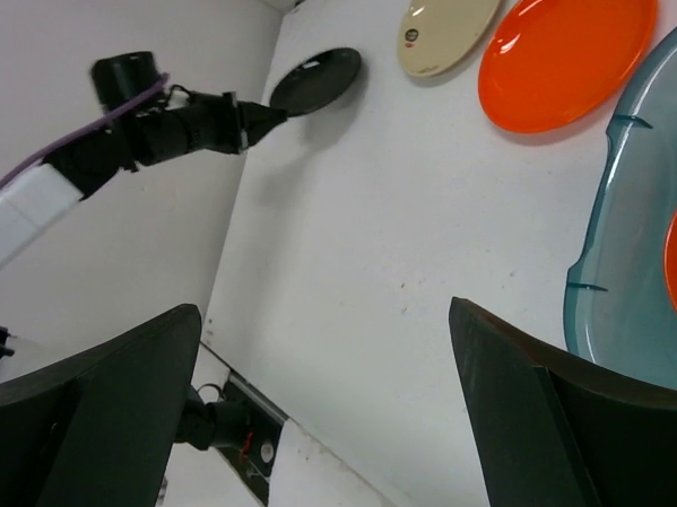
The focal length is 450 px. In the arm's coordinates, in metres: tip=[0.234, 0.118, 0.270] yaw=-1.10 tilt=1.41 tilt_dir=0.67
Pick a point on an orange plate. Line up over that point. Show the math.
Orange plate: at (567, 45)
Going straight down, the gripper lands at: (632, 380)
Error right in the image: about 0.030 m (measured in the arm's xy plane; from this camera angle, the point appears left of the landing spot)
Error up in the image: about 0.270 m
Image right, in the arm's axes = (cos(yaw), sin(yaw)) = (cos(-1.10), sin(-1.10)) = (0.454, -0.891)
Image up, in the arm's axes = (-sin(yaw), cos(yaw)) = (0.891, 0.454)
Move = error right * image right + error up * image up = 0.030 * (0.454, -0.891) + 0.270 * (0.891, 0.454) = (0.254, 0.096) m
New position = tip + move = (0.234, 0.118) + (0.254, 0.096) = (0.488, 0.214) m
Distance to move = sqrt(0.254^2 + 0.096^2) = 0.272 m
Lined up to begin with (within 0.02 m)? 0.272 >= 0.02, so no
